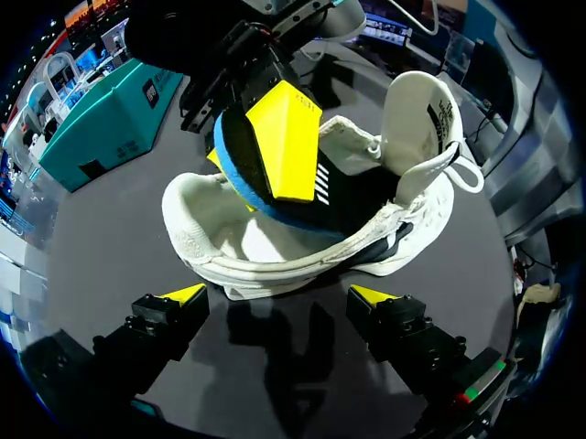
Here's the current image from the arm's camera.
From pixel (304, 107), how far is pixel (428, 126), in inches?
3.0

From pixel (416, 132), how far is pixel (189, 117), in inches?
6.2

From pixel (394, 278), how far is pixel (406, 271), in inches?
0.8

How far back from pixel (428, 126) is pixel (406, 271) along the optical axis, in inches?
4.0

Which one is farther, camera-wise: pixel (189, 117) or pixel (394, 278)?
pixel (394, 278)

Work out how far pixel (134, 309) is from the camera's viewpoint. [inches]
2.2

